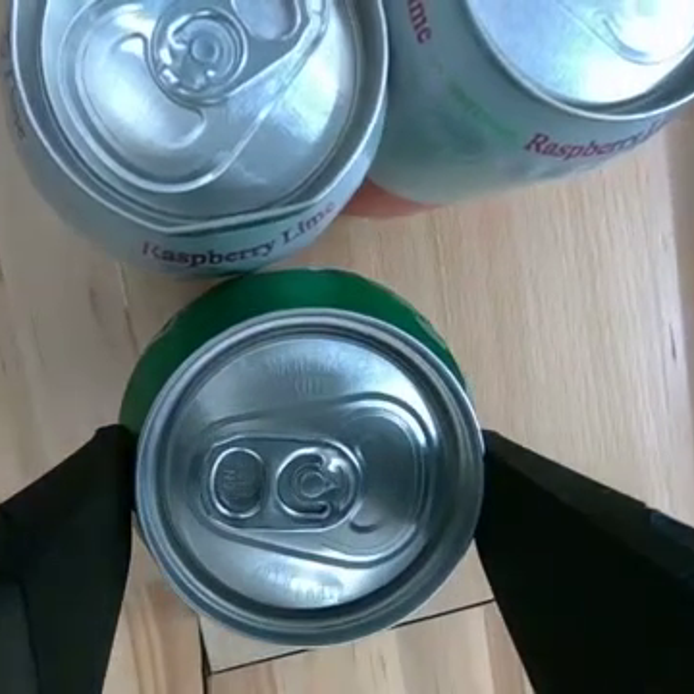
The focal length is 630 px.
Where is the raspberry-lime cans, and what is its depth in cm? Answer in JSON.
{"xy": [189, 116], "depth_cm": 9.1}
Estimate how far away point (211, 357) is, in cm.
9.2
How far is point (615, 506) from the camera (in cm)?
7.6
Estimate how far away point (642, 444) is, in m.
0.279
